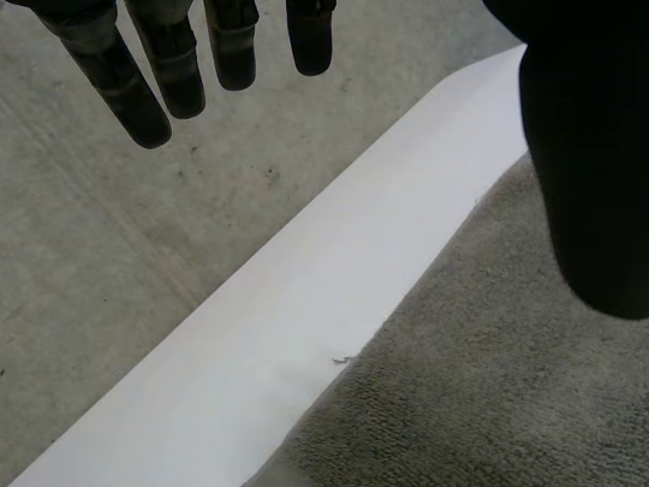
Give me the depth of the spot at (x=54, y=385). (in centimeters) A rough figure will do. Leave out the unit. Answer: 55
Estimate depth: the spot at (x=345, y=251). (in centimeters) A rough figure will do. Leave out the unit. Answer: 51
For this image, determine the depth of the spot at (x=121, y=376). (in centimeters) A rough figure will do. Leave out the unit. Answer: 59
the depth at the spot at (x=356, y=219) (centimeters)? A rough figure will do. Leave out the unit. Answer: 56
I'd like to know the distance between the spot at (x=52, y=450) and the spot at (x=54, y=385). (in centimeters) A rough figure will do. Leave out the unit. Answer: 7
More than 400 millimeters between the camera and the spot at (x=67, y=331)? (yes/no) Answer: Yes
